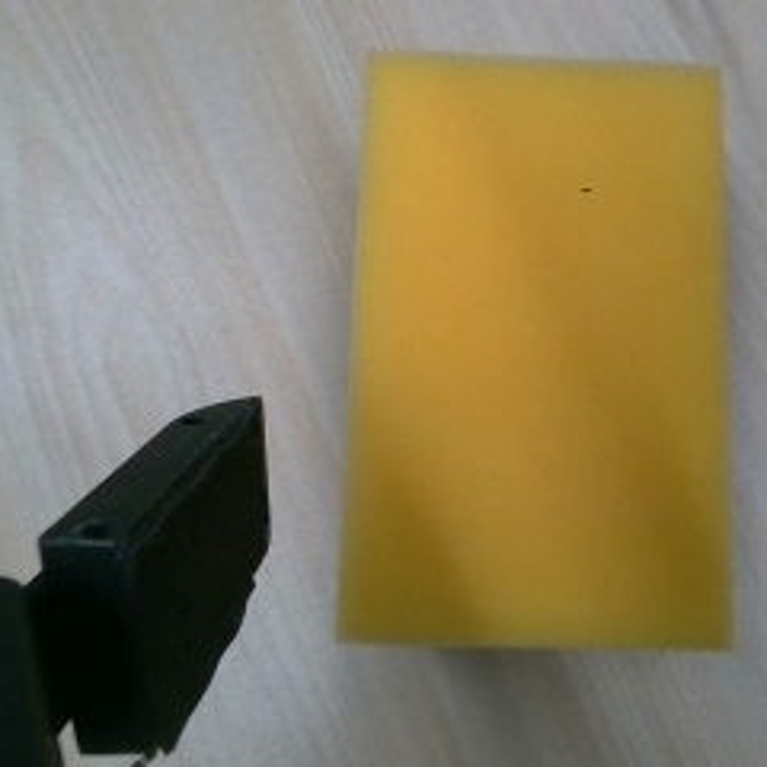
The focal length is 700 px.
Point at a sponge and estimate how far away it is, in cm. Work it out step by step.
Pixel: (538, 337)
Edge pixels: (533, 647), (555, 63)
Span in the image = √((555 − 533)² + (647 − 63)²) = 584 px
True span ≈ 10.9 cm
Depth = focal length × true span / span in the image = 700 × 10.9 / 584 = 13.1 cm
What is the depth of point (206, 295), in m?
0.161
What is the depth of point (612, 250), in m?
0.130
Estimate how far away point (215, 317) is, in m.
0.160
